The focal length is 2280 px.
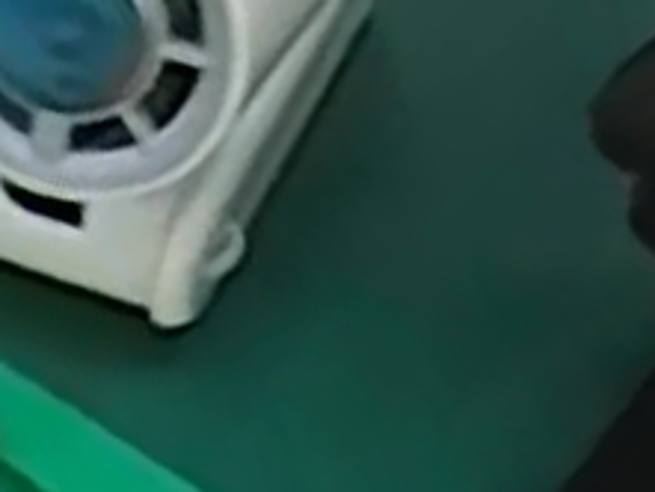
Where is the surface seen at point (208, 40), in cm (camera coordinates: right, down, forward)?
(-1.8, -3.1, 34.2)

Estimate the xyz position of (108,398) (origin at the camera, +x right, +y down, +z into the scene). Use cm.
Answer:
(-3.8, 2.7, 39.7)

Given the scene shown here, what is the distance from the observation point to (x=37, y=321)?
0.406 metres

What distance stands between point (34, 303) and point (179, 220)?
4.0 cm

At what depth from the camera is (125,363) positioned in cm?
39.9

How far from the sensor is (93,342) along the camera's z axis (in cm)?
40.1

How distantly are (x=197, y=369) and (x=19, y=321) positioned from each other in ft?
0.109

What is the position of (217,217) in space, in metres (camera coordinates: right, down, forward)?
(-0.019, -0.005, 0.393)

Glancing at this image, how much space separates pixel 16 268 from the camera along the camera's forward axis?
1.324ft

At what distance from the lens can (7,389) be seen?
1.270ft

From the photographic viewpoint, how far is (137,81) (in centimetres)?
35.7

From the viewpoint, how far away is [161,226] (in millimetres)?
383

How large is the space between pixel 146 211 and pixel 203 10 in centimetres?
5.0

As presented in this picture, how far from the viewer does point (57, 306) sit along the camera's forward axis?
407 mm

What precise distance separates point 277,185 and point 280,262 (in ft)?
0.048

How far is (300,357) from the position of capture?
420 mm
